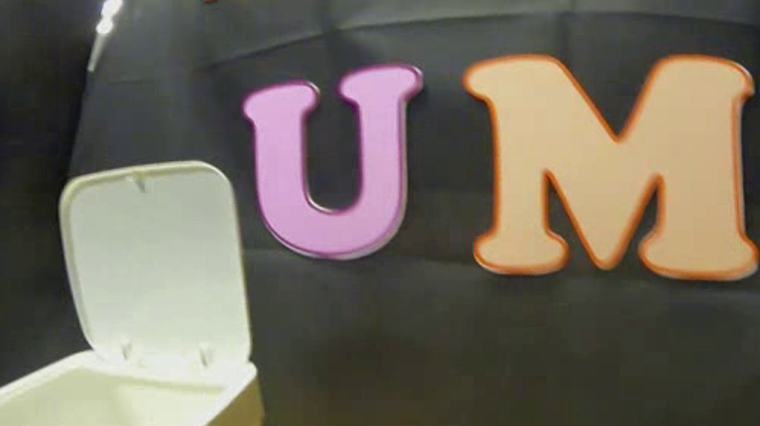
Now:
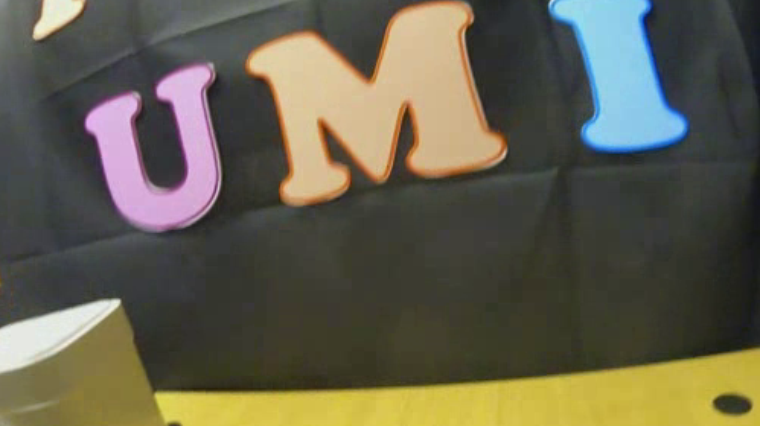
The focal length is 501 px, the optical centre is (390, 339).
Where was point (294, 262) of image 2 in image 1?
[466, 334]
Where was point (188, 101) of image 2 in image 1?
[380, 108]
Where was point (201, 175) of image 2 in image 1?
[379, 203]
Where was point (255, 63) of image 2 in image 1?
[476, 80]
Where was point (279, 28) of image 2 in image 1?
[511, 43]
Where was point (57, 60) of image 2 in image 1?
[224, 26]
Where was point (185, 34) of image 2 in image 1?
[386, 24]
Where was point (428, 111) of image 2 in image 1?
[681, 193]
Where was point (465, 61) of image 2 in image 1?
[736, 140]
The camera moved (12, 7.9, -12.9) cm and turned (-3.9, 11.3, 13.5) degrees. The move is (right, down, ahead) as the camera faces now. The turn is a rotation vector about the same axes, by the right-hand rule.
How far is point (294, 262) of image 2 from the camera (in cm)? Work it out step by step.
Same point in image 1: (466, 334)
Lens distortion: too large to triangulate
Estimated depth: about 77.1 cm
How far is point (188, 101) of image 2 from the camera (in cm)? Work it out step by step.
Same point in image 1: (380, 108)
Lens distortion: too large to triangulate
Estimated depth: about 69.5 cm
